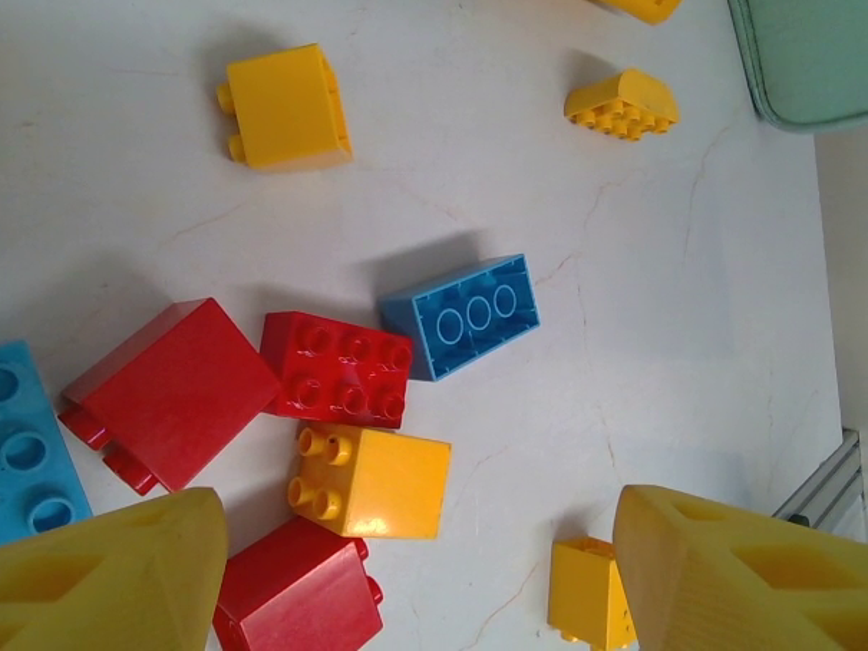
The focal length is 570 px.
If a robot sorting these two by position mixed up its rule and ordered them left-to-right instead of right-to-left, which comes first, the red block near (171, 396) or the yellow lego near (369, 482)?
the red block
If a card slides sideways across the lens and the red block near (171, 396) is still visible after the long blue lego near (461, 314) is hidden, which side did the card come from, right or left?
right
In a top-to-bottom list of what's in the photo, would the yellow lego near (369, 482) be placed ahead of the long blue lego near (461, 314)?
no
